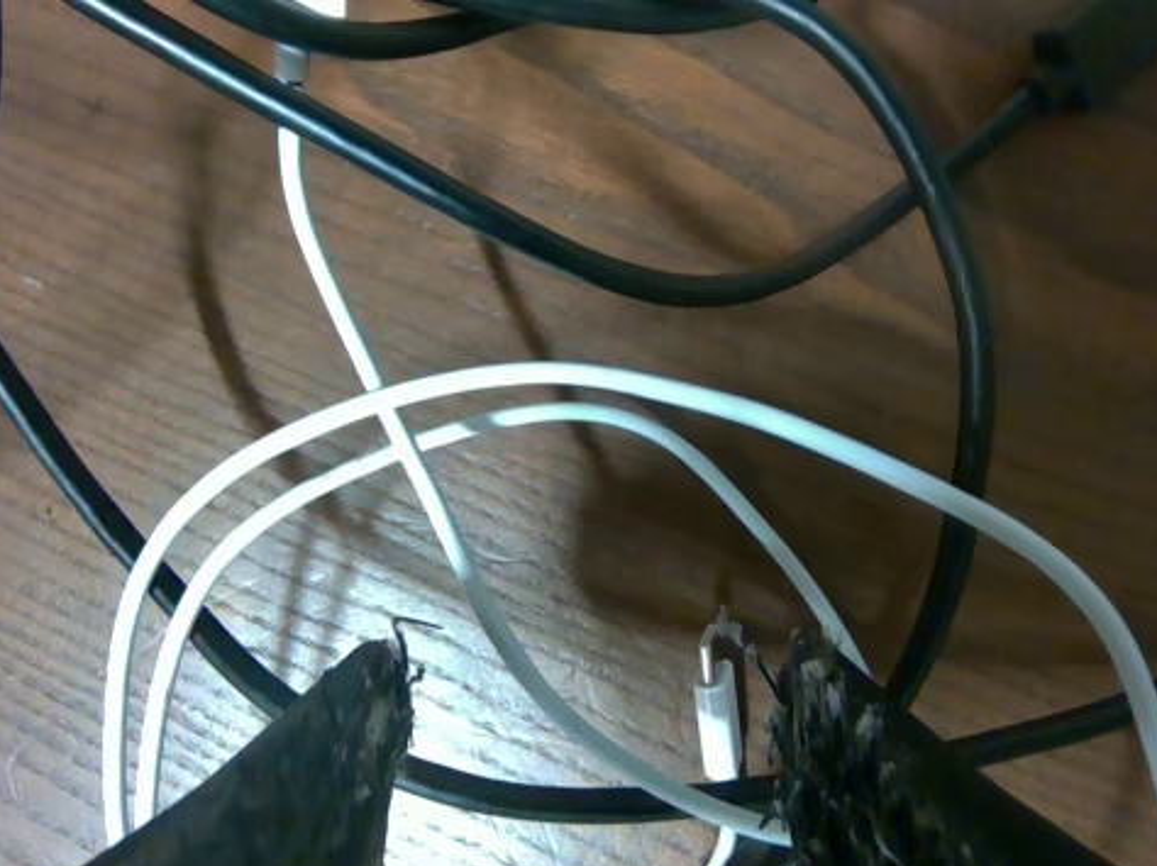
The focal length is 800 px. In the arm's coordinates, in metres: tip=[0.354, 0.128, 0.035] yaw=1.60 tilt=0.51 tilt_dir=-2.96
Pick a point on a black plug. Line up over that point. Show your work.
Black plug: at (1116, 35)
Spot straight below the gripper: (598, 653)
Offset right in the image ≈ 0.086 m
Offset up in the image ≈ 0.105 m
Image right, in the arm's axes = (cos(yaw), sin(yaw)) = (cos(1.60), sin(1.60)) = (-0.029, 1.000)
Image up, in the arm's axes = (-sin(yaw), cos(yaw)) = (-1.000, -0.029)
Move = offset right × image right + offset up × image up = 0.086 × (-0.029, 1.000) + 0.105 × (-1.000, -0.029) = (-0.107, 0.083) m
New position = tip + move = (0.354, 0.128) + (-0.107, 0.083) = (0.247, 0.211) m
Distance to move = √((-0.107)² + 0.083²) = 0.135 m
Lined up already (within 0.02 m)? 0.135 ≥ 0.02, so no
